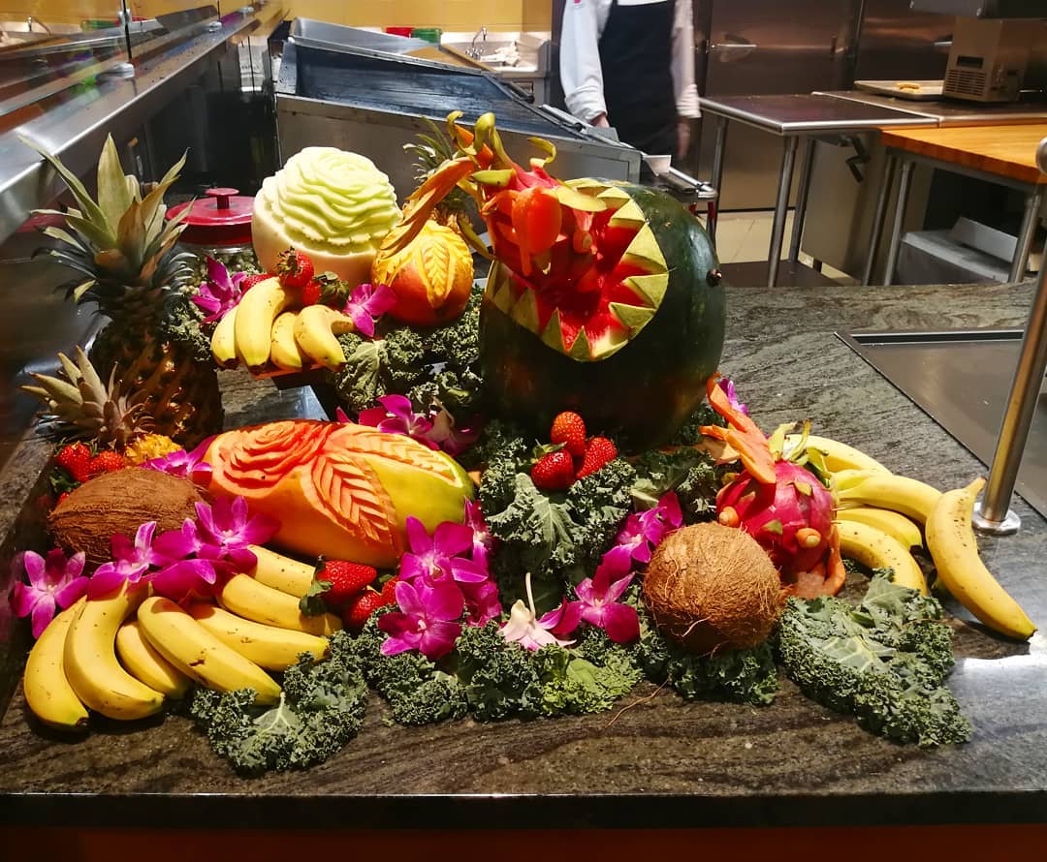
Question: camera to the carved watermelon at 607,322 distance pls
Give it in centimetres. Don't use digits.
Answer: One hundred eight centimetres

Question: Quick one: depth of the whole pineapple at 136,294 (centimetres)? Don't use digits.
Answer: One hundred nineteen centimetres

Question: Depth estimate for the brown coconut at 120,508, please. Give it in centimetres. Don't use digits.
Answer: One hundred six centimetres

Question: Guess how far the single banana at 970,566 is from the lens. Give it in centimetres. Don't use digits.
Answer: One hundred ten centimetres

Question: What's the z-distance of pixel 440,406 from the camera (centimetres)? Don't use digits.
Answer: One hundred eighteen centimetres

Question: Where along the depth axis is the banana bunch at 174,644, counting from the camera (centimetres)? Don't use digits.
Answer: Ninety-eight centimetres

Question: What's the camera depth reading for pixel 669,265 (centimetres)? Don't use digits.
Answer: One hundred eight centimetres

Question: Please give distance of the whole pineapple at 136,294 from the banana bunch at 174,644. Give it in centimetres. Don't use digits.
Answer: Thirty-nine centimetres

